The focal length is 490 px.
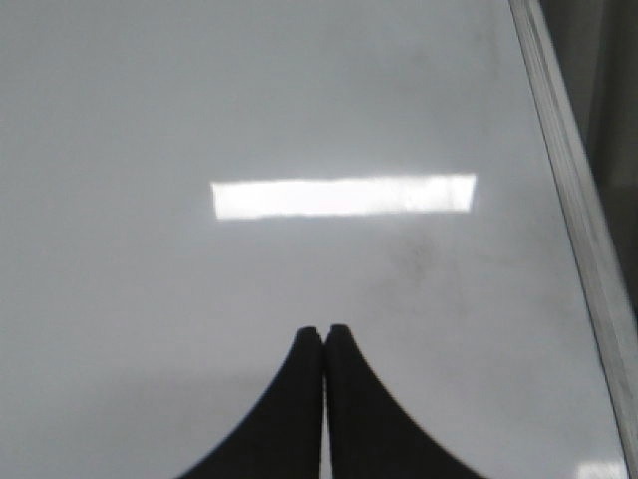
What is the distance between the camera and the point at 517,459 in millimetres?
232

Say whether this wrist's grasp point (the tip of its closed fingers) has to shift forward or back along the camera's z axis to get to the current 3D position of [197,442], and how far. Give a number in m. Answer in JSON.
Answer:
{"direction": "forward", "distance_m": 0.119}

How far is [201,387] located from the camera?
246 mm

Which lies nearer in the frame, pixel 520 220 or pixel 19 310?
pixel 19 310

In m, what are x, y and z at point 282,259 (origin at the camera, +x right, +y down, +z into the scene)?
(-0.023, 0.017, 0.274)

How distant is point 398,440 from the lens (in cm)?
6.9

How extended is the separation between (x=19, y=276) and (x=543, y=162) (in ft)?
1.033

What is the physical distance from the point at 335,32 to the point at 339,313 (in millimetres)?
212

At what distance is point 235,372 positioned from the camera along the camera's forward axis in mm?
249

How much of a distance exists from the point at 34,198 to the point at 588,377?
32.2 centimetres

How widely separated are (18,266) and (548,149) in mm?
323

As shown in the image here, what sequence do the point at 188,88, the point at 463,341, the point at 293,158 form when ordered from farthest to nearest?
the point at 188,88, the point at 293,158, the point at 463,341

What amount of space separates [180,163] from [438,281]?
0.561ft

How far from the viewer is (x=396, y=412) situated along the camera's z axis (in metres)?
0.076

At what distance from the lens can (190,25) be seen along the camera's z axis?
1.184 feet

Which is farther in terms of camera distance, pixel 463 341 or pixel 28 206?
pixel 28 206

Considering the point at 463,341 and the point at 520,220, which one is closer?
the point at 463,341

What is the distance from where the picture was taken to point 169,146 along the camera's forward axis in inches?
12.23

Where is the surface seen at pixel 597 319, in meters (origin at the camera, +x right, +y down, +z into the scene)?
(0.146, 0.048, 0.261)

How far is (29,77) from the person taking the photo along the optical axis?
0.335m

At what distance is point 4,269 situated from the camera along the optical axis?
271 mm

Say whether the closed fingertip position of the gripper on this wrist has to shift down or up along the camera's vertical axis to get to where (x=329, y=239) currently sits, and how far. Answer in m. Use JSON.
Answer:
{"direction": "up", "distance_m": 0.026}

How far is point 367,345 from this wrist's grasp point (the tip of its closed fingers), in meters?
0.141

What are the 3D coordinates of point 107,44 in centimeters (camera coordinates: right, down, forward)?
(-15.4, -13.2, 35.1)

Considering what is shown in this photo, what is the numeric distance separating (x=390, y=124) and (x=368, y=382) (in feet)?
0.835

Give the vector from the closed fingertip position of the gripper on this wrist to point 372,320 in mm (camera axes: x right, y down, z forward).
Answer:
(26, 17, 142)

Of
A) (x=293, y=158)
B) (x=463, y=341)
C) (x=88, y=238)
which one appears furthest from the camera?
(x=293, y=158)
